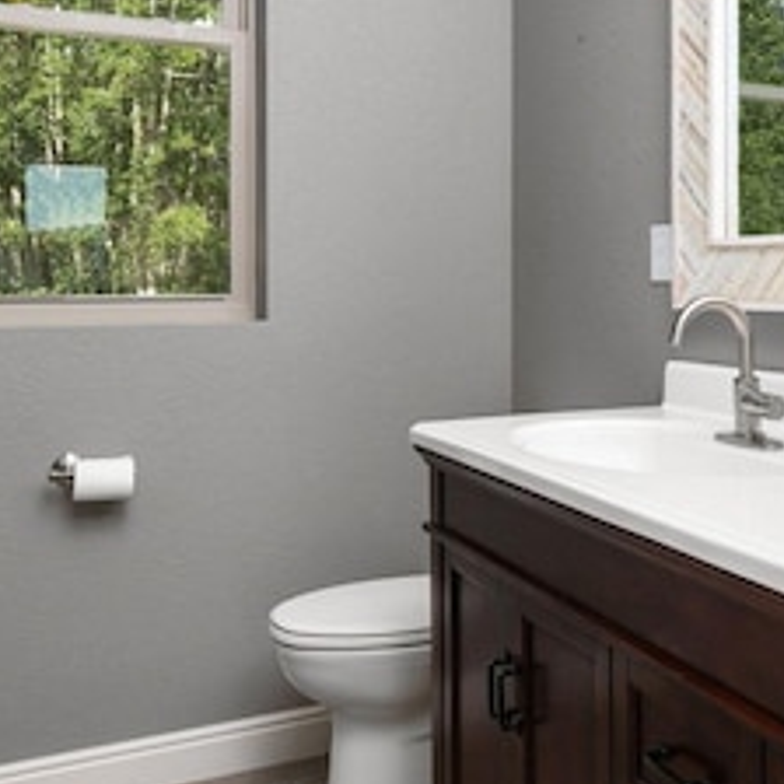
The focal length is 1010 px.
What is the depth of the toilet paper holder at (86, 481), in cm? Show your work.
Endpoints: (46, 475), (136, 480)
Physical size ≈ 18.6 cm
Size in the image = √((136 − 46)² + (480 − 475)²) = 90 px
Depth = focal length × physical size ÷ size in the image = 1010 × 18.6 ÷ 90 = 208.7 cm
